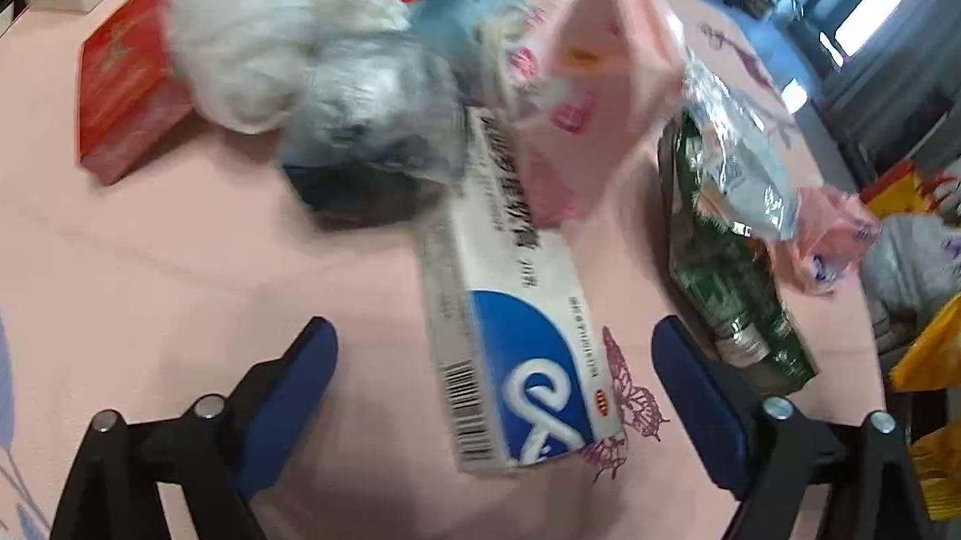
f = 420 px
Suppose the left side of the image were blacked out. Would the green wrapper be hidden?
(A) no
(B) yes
A
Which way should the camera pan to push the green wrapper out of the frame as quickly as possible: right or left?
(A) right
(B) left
B
